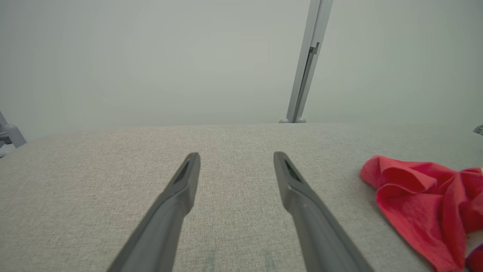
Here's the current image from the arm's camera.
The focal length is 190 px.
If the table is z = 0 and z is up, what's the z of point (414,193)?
0.032 m
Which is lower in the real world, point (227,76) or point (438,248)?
point (438,248)
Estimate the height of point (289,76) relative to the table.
0.034 m
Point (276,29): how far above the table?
0.170 m
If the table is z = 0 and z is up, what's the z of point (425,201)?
0.030 m
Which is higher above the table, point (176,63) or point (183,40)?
point (183,40)
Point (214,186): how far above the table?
0.000 m
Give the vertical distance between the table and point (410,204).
0.020 m
